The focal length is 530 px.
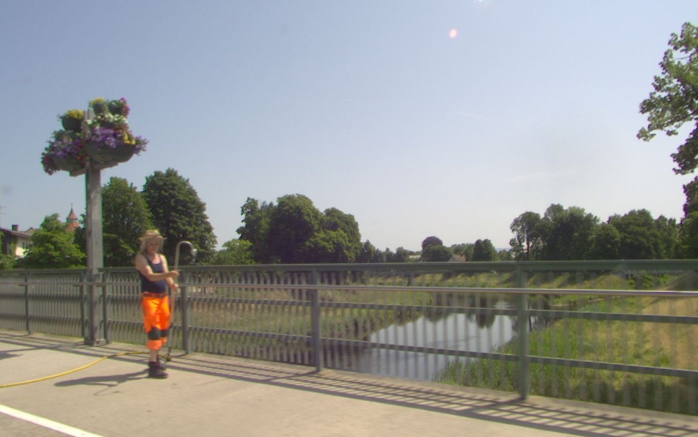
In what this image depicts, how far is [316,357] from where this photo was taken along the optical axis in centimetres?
636

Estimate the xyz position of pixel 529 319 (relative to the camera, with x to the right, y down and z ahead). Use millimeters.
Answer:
(1717, 927, 4992)

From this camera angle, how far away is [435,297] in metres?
5.50

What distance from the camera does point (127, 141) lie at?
8825 millimetres

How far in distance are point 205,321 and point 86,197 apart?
3.50 m

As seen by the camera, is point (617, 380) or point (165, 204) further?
point (165, 204)

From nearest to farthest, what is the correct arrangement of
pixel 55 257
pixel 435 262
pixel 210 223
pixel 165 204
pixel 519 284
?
pixel 519 284, pixel 435 262, pixel 55 257, pixel 165 204, pixel 210 223

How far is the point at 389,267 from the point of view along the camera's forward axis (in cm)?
588

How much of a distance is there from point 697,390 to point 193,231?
198 feet

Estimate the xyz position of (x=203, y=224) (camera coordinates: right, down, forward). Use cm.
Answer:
(-2092, 94, 7551)

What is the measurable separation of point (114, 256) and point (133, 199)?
7418mm

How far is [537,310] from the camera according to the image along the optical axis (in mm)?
5016

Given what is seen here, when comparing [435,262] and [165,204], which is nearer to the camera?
[435,262]

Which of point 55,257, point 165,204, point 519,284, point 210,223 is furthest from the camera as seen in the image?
point 210,223

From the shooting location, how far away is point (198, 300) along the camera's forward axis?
7.59m

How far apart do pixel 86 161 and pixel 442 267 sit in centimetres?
687

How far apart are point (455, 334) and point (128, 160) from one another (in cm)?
657

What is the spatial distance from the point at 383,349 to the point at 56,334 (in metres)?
7.61

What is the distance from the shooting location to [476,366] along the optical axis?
29.0m

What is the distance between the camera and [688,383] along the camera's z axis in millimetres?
30263

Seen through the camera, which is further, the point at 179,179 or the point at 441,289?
the point at 179,179

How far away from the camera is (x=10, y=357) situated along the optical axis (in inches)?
305

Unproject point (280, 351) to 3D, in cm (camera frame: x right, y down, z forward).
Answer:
(-89, 166, 668)
